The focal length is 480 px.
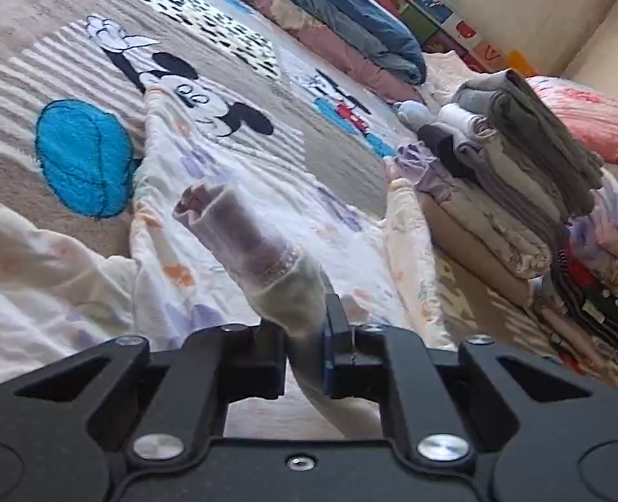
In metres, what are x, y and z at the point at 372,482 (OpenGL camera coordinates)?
(0.008, -0.031, -0.058)

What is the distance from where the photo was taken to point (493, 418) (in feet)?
0.253

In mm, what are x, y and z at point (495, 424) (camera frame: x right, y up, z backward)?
(32, -31, -76)

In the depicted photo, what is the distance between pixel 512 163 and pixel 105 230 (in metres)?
0.504

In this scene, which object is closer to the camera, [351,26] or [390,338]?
[390,338]

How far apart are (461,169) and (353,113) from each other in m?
0.367

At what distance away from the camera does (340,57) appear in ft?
4.102

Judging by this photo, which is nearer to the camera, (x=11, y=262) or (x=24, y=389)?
(x=24, y=389)

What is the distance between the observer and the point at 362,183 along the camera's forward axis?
0.588 meters

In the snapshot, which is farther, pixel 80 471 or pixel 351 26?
pixel 351 26

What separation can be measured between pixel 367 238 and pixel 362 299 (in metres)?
0.110

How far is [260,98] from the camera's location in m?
0.586

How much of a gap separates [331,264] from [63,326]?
208 millimetres

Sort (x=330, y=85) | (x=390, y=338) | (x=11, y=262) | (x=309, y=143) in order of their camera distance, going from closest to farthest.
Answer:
(x=390, y=338) < (x=11, y=262) < (x=309, y=143) < (x=330, y=85)

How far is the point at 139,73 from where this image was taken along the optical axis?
1.390 ft

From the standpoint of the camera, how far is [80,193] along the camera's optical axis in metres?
0.250

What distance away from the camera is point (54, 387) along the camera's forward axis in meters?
0.077

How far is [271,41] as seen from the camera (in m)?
0.941

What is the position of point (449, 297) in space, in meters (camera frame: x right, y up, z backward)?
(0.152, -0.052, -0.509)

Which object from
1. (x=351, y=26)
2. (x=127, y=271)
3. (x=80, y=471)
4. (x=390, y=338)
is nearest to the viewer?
(x=80, y=471)

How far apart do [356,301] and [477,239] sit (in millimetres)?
337

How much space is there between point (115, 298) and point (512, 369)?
0.161 meters

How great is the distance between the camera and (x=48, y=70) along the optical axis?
1.040 ft
